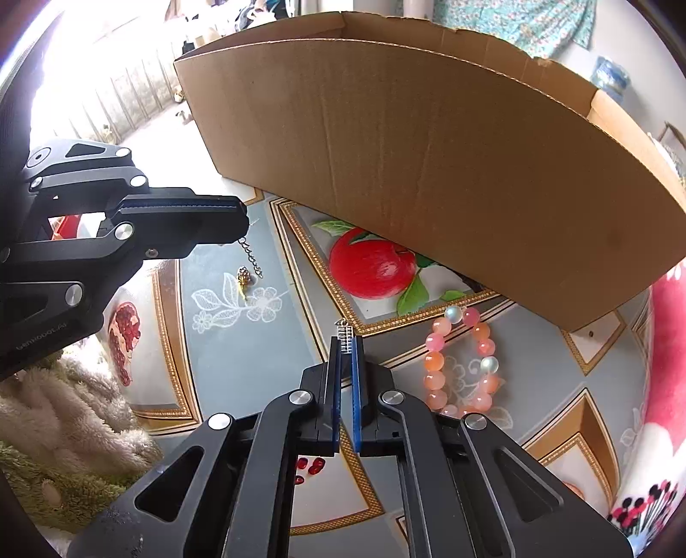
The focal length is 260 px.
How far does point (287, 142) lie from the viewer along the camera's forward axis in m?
0.137

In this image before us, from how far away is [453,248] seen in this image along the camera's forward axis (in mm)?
145

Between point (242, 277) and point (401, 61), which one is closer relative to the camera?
point (401, 61)

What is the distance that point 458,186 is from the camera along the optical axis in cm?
10.5

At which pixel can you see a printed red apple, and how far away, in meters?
(371, 268), 0.166 meters

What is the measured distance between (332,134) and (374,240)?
0.078 meters

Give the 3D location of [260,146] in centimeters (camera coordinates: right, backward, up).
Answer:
(-5.9, -15.2, 9.1)

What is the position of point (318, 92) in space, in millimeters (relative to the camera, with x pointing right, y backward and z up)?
(-14, -96, 85)

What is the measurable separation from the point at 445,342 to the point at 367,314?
0.049 m

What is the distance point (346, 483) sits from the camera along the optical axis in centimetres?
10.9

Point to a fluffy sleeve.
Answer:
(64, 429)

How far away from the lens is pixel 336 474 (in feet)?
0.364

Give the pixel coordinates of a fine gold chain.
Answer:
(250, 256)

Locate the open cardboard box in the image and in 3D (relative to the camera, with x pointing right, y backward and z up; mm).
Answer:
(428, 150), at (33, -98, 56)

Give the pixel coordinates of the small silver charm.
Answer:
(345, 339)

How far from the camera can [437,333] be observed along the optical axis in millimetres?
145

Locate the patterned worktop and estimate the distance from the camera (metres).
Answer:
(240,343), 0.147 metres

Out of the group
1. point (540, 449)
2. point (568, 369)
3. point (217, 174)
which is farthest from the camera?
point (217, 174)

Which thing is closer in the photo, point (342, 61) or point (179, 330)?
point (342, 61)

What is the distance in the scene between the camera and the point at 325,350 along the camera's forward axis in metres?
0.145

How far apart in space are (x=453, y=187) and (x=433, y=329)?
0.268 feet

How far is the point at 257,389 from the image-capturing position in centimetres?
13.4

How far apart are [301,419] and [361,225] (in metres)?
0.132
